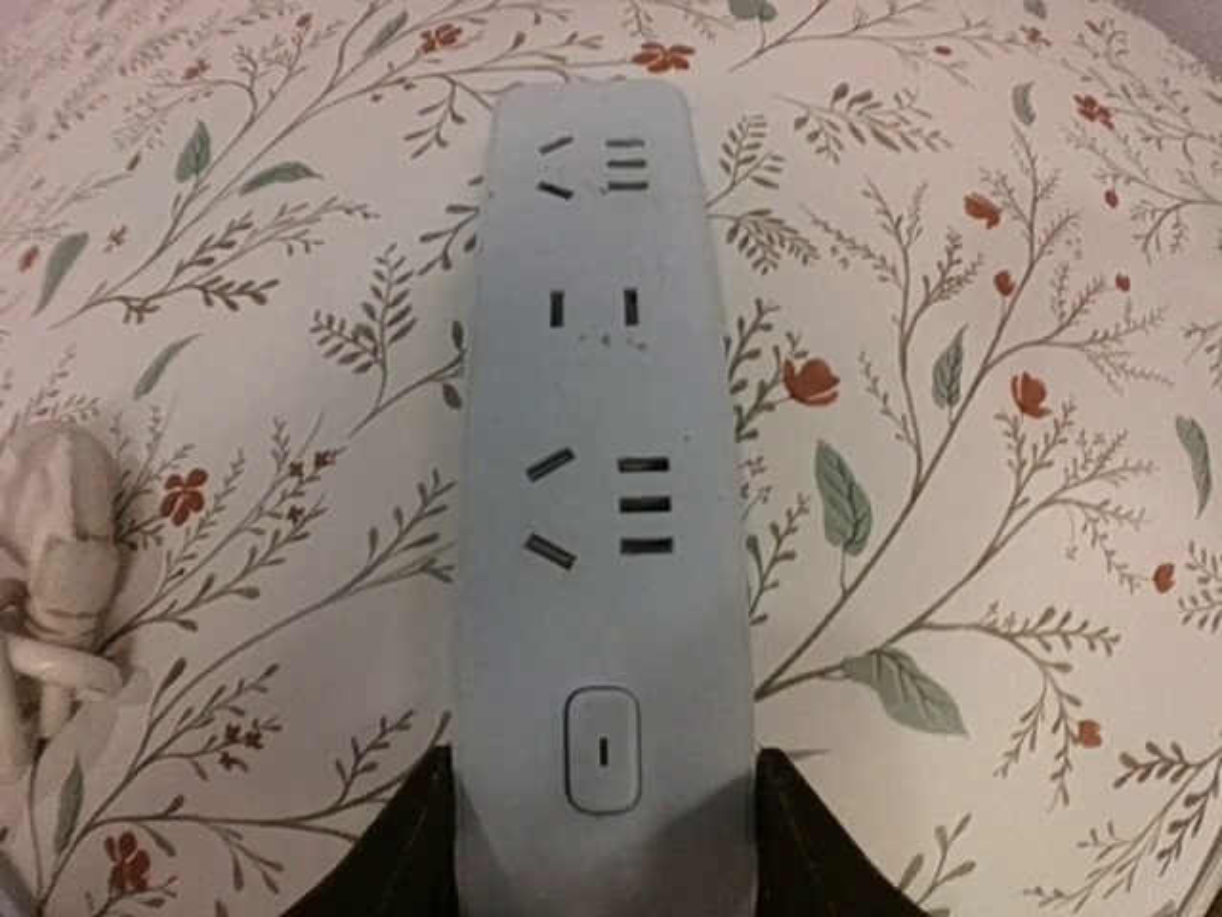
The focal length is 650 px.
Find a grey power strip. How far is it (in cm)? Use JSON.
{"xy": [604, 736], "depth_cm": 8.3}
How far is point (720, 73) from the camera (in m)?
0.172
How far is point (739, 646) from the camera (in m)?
0.086
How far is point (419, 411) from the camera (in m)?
0.134
